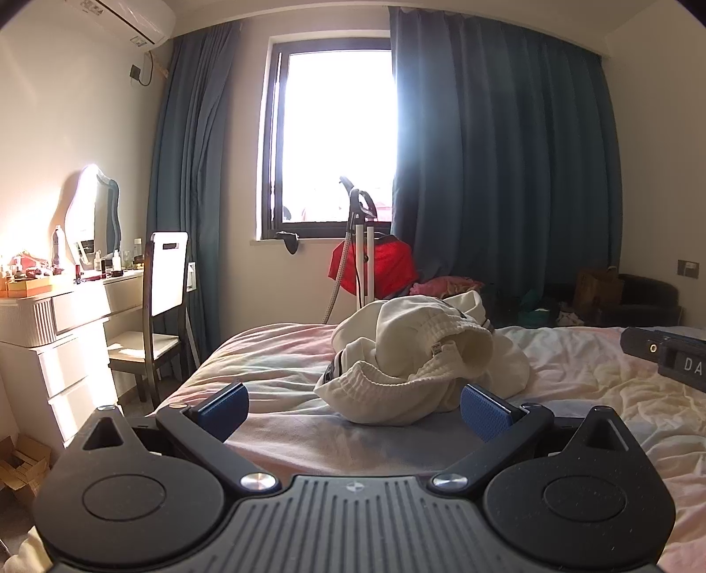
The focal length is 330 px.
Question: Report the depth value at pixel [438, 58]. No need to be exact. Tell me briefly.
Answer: Estimated at 1.5 metres.

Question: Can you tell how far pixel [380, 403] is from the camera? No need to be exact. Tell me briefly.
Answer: About 0.4 metres.

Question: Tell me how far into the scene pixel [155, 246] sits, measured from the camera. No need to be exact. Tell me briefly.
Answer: About 1.1 metres.

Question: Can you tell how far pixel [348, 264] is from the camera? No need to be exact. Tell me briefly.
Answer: 1.5 metres or so.

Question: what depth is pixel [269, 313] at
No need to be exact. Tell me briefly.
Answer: Depth: 2.0 metres.

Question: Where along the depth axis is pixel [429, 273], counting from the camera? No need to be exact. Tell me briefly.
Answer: It's 1.7 metres away.

